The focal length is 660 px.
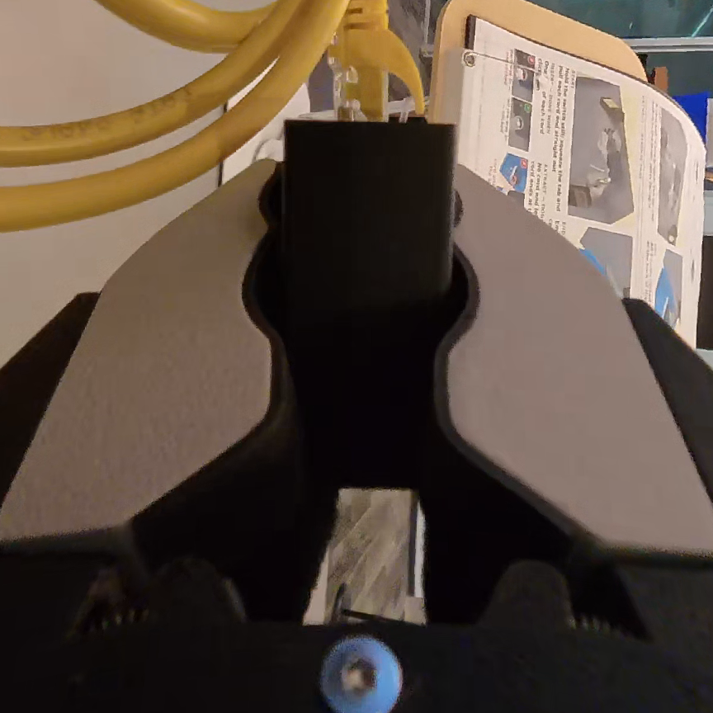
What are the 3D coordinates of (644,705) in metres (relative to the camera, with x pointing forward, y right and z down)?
(0.054, 0.021, 0.024)

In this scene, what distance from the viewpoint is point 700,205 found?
0.718 metres

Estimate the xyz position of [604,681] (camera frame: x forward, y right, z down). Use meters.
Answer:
(0.056, 0.019, 0.023)

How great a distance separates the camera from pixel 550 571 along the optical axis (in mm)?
65

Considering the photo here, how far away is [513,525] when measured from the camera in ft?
0.235

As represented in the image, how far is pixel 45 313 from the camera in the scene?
339 mm

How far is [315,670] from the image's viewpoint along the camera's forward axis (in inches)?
2.20

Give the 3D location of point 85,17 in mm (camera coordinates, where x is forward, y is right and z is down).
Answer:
(324, -144, -182)

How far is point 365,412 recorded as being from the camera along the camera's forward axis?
0.322 ft

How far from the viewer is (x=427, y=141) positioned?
86 mm

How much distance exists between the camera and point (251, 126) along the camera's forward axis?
0.339 ft

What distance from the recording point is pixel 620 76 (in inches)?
21.90
